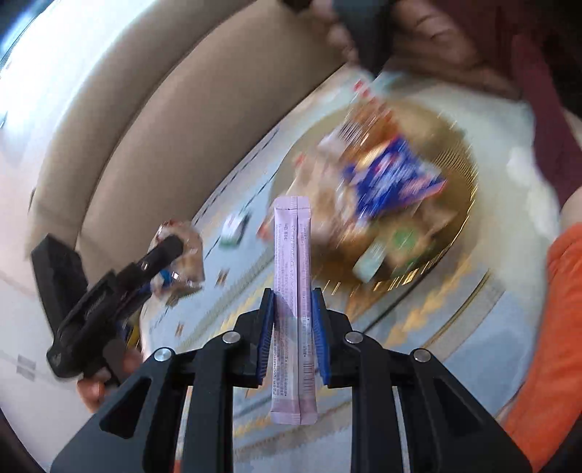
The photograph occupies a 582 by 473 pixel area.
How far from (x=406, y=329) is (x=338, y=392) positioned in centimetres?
10.7

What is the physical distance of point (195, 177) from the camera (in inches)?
22.10

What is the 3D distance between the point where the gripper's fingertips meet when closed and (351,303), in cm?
15.0

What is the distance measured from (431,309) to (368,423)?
0.198m

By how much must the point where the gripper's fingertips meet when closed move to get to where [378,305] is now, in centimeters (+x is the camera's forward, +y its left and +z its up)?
(10.4, -9.7, -3.7)

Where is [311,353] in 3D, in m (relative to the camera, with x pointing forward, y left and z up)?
(0.105, -0.010, -0.058)

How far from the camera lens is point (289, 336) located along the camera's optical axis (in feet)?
0.359

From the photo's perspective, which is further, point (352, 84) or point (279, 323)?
point (352, 84)

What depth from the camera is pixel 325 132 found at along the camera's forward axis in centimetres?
32.6

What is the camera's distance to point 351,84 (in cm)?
44.5

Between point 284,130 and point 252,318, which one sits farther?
point 284,130

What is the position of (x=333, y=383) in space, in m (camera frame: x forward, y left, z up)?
(0.066, -0.015, -0.050)

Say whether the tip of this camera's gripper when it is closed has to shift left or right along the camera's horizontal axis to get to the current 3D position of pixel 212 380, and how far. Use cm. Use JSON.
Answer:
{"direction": "left", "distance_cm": 2.5}

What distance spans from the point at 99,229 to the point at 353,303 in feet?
2.379

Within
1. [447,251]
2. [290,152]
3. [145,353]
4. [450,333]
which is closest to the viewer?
[450,333]

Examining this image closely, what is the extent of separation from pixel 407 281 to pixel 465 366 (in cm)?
11.8

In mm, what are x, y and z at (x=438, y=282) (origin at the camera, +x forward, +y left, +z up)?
(201, -158, -46)

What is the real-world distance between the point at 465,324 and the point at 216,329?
0.389m

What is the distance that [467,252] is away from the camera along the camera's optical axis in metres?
0.193

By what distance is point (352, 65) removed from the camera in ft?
1.612

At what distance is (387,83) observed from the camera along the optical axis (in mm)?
389

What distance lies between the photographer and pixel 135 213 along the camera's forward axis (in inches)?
21.23

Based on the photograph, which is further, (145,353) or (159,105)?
(145,353)

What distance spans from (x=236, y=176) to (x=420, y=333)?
1.716ft

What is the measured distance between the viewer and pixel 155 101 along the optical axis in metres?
0.423

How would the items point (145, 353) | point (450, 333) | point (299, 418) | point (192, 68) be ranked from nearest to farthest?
point (299, 418), point (450, 333), point (192, 68), point (145, 353)

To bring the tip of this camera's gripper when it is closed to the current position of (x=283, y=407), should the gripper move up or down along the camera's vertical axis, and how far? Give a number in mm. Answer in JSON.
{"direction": "down", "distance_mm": 50}
